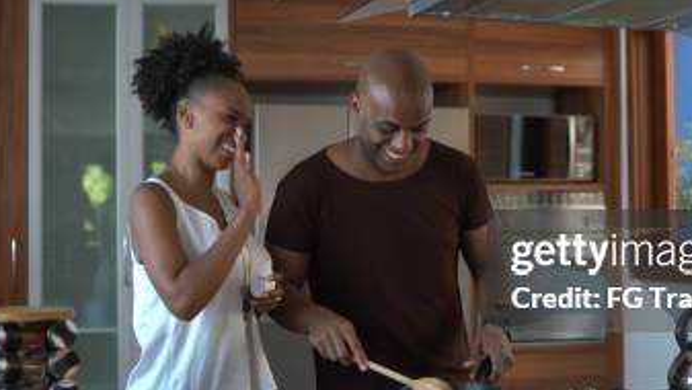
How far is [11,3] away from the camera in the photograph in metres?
4.63

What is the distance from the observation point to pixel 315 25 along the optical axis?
4835 millimetres

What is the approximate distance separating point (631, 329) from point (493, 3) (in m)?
3.37

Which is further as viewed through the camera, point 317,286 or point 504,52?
point 504,52

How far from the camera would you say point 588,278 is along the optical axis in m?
4.40

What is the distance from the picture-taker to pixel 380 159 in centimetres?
239

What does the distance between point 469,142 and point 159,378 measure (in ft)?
10.0

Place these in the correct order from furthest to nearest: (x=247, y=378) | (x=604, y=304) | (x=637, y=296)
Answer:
(x=604, y=304) → (x=637, y=296) → (x=247, y=378)

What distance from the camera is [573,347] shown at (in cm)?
518

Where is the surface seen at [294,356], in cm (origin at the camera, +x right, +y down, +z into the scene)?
(-14, 44, 300)

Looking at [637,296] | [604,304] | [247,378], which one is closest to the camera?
[247,378]

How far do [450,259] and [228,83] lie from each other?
675 millimetres

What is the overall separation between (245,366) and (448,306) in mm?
551

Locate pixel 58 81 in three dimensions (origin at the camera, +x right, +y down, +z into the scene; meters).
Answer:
(-1.24, -0.49, 4.68)

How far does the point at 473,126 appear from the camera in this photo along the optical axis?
5017mm

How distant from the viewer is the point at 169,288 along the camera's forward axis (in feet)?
6.39

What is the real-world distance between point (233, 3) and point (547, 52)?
1535 mm

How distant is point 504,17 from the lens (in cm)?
240

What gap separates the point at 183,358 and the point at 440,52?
320 centimetres

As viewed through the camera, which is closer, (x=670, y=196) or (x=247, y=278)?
(x=247, y=278)

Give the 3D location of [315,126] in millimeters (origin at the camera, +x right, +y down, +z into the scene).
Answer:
(-133, -298, 4657)

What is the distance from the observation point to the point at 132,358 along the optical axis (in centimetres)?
470

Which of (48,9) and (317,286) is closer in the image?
(317,286)
